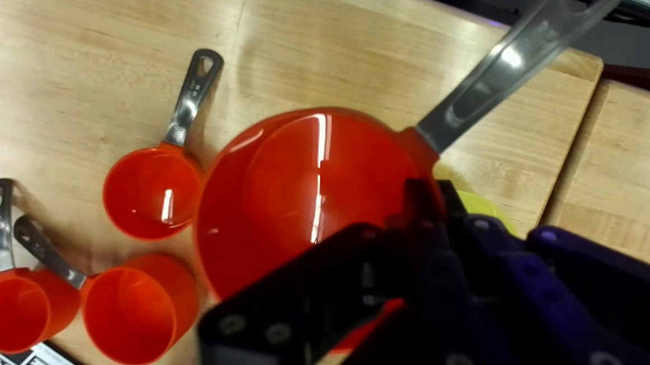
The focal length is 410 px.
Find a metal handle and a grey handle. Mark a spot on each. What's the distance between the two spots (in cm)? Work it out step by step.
Metal handle: pixel (550, 26), depth ≈ 14.0 cm
Grey handle: pixel (31, 237), depth ≈ 30.2 cm
Gap in the image plane ≈ 32.2 cm
Depth gap = 30.2 − 14.0 = 16.2 cm
Total distance = √(gap in the image plane² + depth gap²) = √(32.2² + 16.2²) = 36.0 cm
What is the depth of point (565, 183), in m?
0.337
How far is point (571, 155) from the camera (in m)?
0.335
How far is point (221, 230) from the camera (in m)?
0.162
